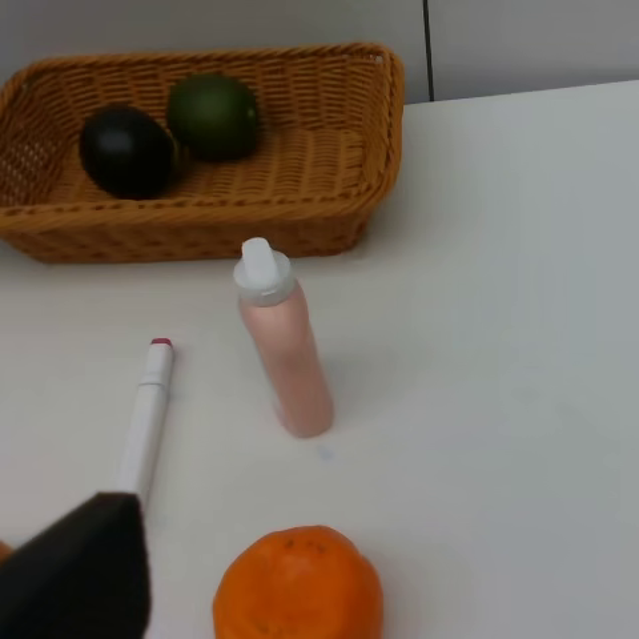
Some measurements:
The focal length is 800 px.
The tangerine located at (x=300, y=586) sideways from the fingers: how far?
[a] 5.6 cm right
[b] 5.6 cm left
b
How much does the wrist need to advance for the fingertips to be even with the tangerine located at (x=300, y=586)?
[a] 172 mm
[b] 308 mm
a
